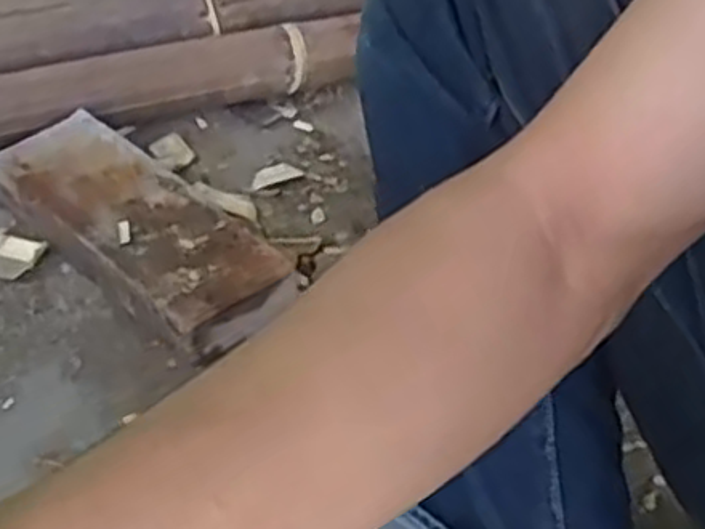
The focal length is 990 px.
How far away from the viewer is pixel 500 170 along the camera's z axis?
0.366 meters

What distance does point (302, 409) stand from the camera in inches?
11.02

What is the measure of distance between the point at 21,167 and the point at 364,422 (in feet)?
2.432

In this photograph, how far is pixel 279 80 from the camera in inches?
43.37

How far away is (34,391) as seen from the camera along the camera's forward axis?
0.820 meters

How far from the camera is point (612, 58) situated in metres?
0.349

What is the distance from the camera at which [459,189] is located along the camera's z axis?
369 mm

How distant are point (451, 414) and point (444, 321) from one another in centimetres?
3.0

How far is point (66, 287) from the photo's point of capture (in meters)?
0.906

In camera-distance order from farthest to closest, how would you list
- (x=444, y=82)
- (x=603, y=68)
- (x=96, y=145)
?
(x=96, y=145), (x=444, y=82), (x=603, y=68)

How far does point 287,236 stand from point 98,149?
0.203 meters

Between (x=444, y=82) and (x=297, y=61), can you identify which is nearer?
(x=444, y=82)

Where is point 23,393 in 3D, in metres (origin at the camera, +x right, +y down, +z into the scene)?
(-0.273, 0.107, 0.817)

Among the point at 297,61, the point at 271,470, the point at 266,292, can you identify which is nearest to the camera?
the point at 271,470

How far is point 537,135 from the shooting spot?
1.201 ft

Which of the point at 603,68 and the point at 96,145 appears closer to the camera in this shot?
the point at 603,68

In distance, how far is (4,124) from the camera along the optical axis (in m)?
0.994

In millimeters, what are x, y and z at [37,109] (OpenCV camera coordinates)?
(-321, -158, 1004)

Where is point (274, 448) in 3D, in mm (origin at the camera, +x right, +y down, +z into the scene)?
(-21, 50, 271)

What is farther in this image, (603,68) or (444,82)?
(444,82)

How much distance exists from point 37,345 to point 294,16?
510 mm

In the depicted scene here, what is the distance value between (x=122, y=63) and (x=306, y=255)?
30.7 centimetres

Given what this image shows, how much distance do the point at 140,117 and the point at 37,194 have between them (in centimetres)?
19.1
